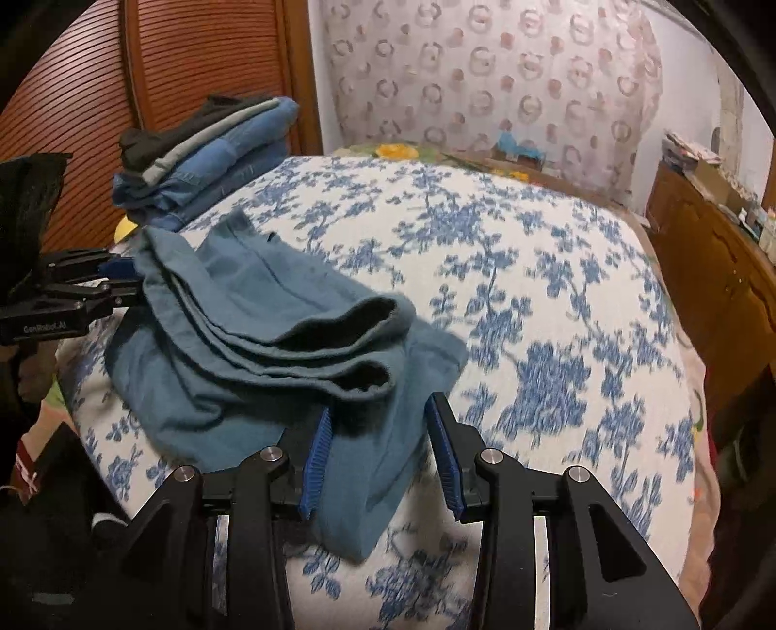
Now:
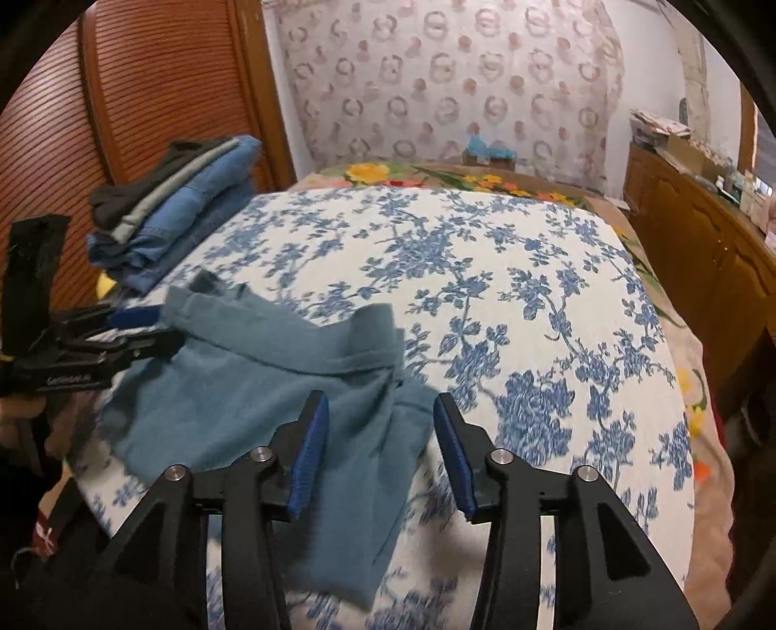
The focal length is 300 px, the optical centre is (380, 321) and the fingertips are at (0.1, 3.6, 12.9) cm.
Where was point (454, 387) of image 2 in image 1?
[478, 347]
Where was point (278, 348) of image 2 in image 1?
[306, 294]
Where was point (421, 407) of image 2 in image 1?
[445, 355]
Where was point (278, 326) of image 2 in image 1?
[306, 274]
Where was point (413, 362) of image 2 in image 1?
[439, 318]
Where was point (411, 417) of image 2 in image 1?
[433, 364]
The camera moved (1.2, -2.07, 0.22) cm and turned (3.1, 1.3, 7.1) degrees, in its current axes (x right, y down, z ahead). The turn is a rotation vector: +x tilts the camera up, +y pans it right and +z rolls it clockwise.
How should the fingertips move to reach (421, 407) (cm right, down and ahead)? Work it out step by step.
In image 1: (445, 355)
Lens distortion: small
Corrected for the turn = (445, 355) rotated by (-3.1, -1.3, -7.1) degrees = (443, 363)
Parallax in y = 363 - 407 = -44 px
Pixels from centre = 363 - 321 = 42 px
Depth = (focal length * move down - pixels from centre * move ahead) / parallax = (300 * (-2.07) - 42 * 0.22) / (-44) = (-621 - 9.24) / (-44) = -630.24 / (-44) = 14.3 cm
Right of the camera: about 2.0 cm
Down from the camera: about 4.3 cm
Offset = (right, down, depth) - fingertips = (2.0, 4.3, 14.3) - (0.1, 3.6, 12.9) = (1.9, 0.7, 1.4) cm
Would the fingertips close on that exact spot? maybe
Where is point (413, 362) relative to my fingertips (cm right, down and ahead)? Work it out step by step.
In image 1: (439, 318)
Lens distortion: small
Corrected for the turn = (439, 318) rotated by (-3.1, -1.3, -7.1) degrees = (432, 327)
Parallax in y = 327 - 362 = -35 px
Pixels from centre = 327 - 321 = 6 px
Depth = (focal length * move down - pixels from centre * move ahead) / parallax = (300 * (-2.07) - 6 * 0.22) / (-35) = (-621 - 1.32) / (-35) = -622.32 / (-35) = 17.8 cm
Right of the camera = (x - centre x) * depth / focal length = (413 - 380) * 17.8 / 300 = 2.0 cm
Down from the camera = (y - centre y) * depth / focal length = (362 - 321) * 17.8 / 300 = 2.4 cm
Offset = (right, down, depth) - fingertips = (2.0, 2.4, 17.8) - (0.1, 3.6, 12.9) = (1.9, -1.2, 4.9) cm
Would the fingertips close on that exact spot? no
